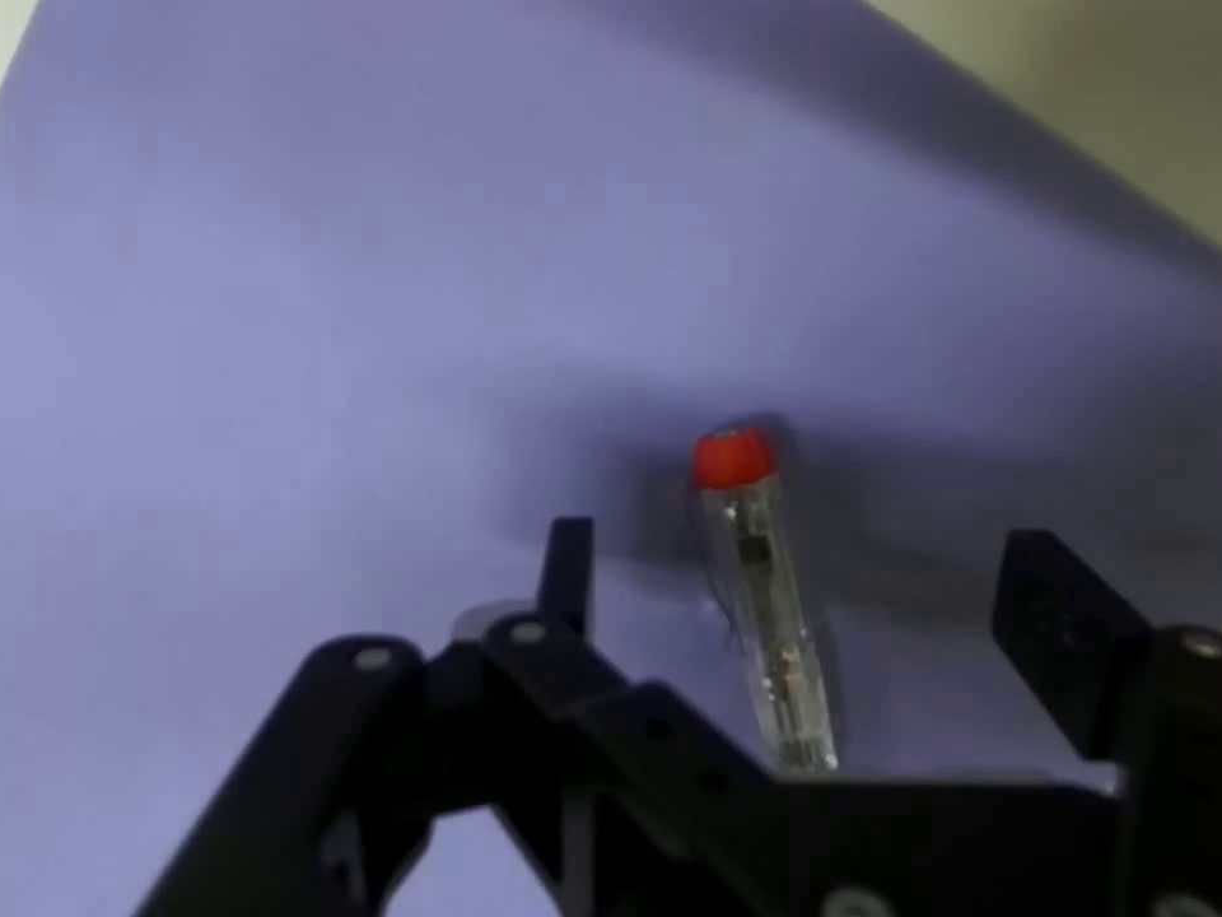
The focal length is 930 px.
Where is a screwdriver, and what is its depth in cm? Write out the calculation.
Location: (770, 599)
Edges: (726, 613), (799, 595)
Apparent size = √((799 − 726)² + (613 − 595)²) = 75 px
Actual size ≈ 1.5 cm
Depth = focal length × actual size / apparent size = 930 × 1.5 / 75 = 18.6 cm
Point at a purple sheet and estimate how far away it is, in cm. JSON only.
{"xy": [257, 319], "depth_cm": 18.0}
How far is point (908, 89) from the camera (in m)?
0.171
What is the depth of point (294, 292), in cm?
17.9
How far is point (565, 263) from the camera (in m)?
0.178
